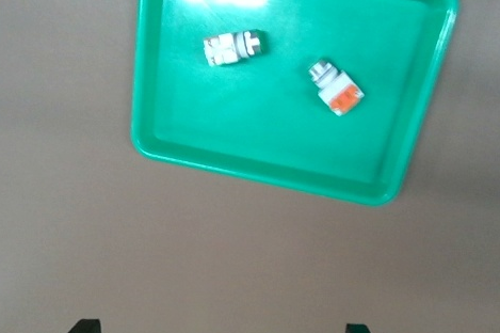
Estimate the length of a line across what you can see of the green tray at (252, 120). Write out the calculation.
True size ≈ 33.6 cm
Opposite edges: (137, 47), (430, 96)
Apparent size = √((430 - 137)² + (96 - 47)²) = 297 px
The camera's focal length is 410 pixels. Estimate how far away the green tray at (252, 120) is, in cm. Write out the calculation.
Depth = focal length × true size / apparent size = 410 × 33.6 / 297 = 46.4 cm
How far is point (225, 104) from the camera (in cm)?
51.0
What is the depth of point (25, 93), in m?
0.543
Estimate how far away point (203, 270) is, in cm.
60.6
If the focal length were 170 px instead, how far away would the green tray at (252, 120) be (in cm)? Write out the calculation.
Depth = focal length × true size / apparent size = 170 × 33.6 / 297 = 19.2 cm
